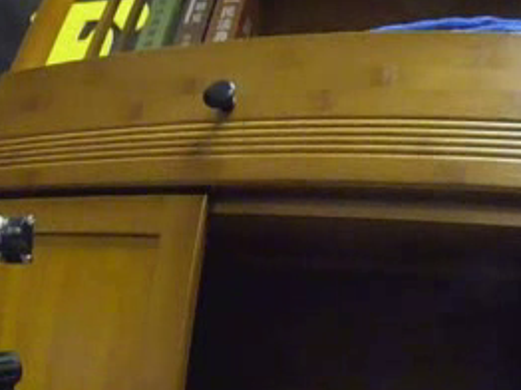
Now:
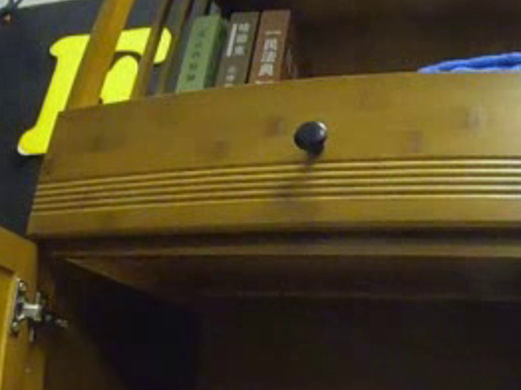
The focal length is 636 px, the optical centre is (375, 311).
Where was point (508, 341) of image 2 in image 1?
[447, 317]
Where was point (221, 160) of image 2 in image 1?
[137, 119]
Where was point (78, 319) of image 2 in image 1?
hidden
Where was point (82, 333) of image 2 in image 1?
hidden
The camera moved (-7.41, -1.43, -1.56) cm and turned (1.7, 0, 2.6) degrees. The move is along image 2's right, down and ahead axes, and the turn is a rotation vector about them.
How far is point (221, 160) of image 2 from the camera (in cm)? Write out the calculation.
Match in image 1: (137, 119)
Lens distortion: too large to triangulate
Depth ≈ 48.6 cm
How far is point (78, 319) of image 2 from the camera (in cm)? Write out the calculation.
Match in image 1: hidden, so can't triangulate
Depth ≈ 56.6 cm
